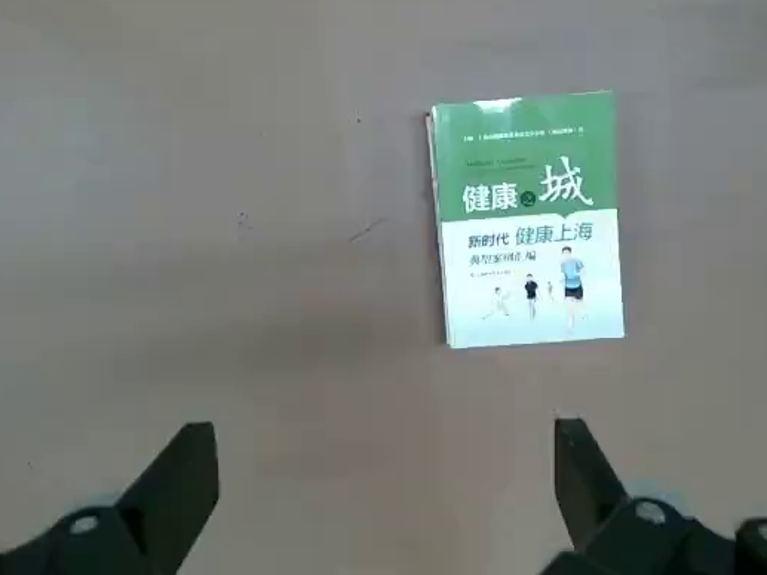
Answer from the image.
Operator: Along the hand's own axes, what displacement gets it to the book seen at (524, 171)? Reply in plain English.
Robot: Head 10.6 centimeters to the right, 5.7 centimeters up and 40.8 centimeters forward.
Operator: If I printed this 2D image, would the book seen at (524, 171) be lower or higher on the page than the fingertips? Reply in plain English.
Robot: The book seen at (524, 171) is higher in the 2D image.
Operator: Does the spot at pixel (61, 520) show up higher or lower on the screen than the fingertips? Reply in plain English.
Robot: The spot at pixel (61, 520) is lower in the 2D image.
